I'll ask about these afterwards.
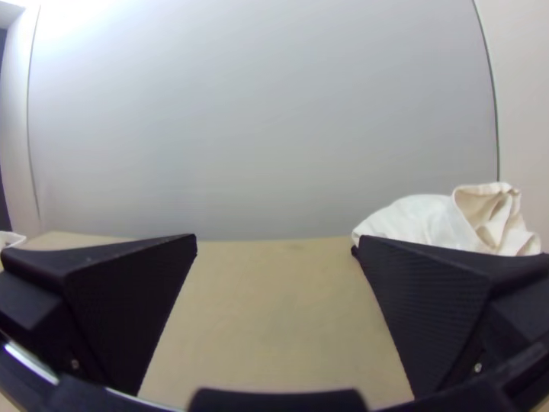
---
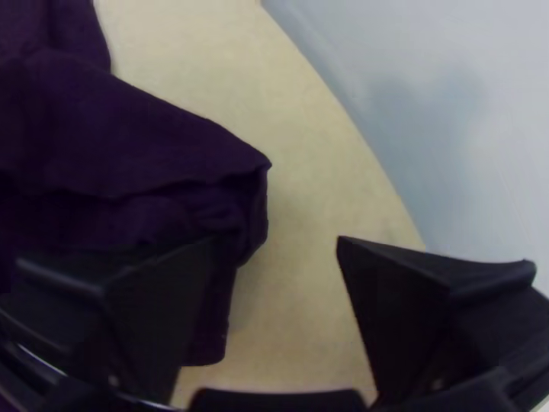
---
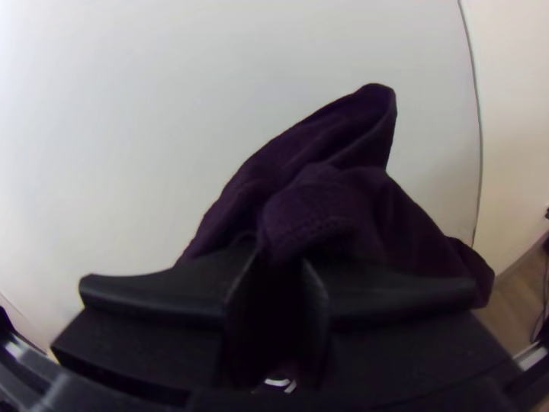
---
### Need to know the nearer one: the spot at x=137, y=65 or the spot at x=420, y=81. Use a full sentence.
From the camera's viewpoint, the closer of the spot at x=137, y=65 and the spot at x=420, y=81 is the spot at x=137, y=65.

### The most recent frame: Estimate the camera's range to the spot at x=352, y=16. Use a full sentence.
The camera depth at the spot at x=352, y=16 is 28.8 cm.

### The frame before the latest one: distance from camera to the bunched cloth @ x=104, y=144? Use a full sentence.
The camera depth at the bunched cloth @ x=104, y=144 is 11.8 cm.

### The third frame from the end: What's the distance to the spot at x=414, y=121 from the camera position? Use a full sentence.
The camera is separated from the spot at x=414, y=121 by 57.5 cm.

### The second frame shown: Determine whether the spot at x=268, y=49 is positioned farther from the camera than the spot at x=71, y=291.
yep

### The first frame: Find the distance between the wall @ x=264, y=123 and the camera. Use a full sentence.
The z-distance from the camera to the wall @ x=264, y=123 is 63.9 cm.

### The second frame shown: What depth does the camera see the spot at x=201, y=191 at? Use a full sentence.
Measured from the camera, the spot at x=201, y=191 is 13.5 cm away.

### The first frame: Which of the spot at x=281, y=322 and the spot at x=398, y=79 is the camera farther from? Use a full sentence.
Of the spot at x=281, y=322 and the spot at x=398, y=79, the one with the larger depth is the spot at x=398, y=79.

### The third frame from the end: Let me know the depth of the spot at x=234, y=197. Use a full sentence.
The camera is separated from the spot at x=234, y=197 by 70.3 cm.

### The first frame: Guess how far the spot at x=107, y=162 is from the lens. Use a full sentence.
The range from the camera to the spot at x=107, y=162 is 74.8 cm.

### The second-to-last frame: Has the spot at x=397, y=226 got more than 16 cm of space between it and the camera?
yep

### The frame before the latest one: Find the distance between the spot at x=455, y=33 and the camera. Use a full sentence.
From the lens, the spot at x=455, y=33 is about 18.2 cm away.

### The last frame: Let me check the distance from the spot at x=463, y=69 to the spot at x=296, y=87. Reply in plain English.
Straight-line distance, the spot at x=463, y=69 to the spot at x=296, y=87: 32.4 cm.

